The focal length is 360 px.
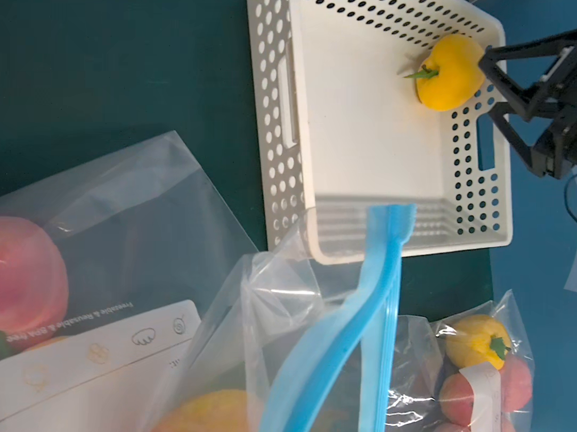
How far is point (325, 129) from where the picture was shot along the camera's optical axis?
0.402 meters

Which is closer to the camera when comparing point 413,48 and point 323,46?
point 323,46

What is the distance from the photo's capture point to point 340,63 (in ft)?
1.390

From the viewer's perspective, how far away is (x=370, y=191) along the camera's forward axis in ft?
1.432

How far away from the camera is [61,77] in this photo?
0.259m

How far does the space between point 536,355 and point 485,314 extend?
188 mm

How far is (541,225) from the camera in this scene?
57.8cm

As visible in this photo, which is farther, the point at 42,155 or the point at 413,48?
the point at 413,48

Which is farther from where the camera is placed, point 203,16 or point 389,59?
point 389,59

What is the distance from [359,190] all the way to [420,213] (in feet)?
0.379

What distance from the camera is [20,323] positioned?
18.2 centimetres

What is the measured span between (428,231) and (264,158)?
271 millimetres

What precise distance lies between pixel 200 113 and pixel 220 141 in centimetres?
2.7

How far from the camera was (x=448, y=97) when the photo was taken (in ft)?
1.557

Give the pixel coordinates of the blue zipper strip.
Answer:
(320, 376)

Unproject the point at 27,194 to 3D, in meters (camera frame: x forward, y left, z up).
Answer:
(0.233, 0.175, 0.013)

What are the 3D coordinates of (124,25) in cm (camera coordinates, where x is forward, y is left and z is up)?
(29.0, 12.6, 13.3)

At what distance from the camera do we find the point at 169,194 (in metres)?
0.293
